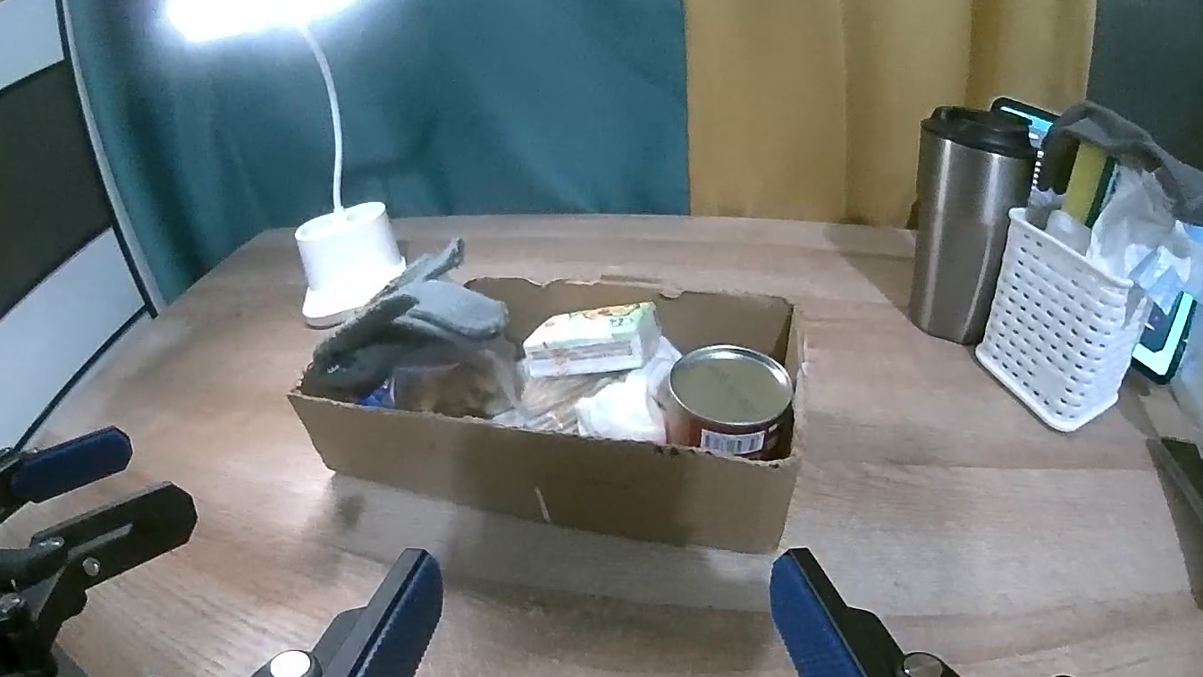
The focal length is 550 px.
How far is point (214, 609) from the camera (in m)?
0.23
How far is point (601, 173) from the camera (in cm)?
54.5
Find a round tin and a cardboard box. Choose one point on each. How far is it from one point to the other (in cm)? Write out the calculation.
Round tin: pixel (725, 397), depth ≈ 23.1 cm
Cardboard box: pixel (601, 486), depth ≈ 23.1 cm
Difference in the image plane ≈ 6.5 cm
Depth difference = 23.1 - 23.1 = 0.0 cm
Straight-line distance = sqrt(difference in the image plane^2 + depth difference^2) = sqrt(6.5^2 + 0.0^2) = 6.5 cm
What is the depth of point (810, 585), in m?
0.10
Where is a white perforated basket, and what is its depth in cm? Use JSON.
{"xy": [1062, 333], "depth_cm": 24.8}
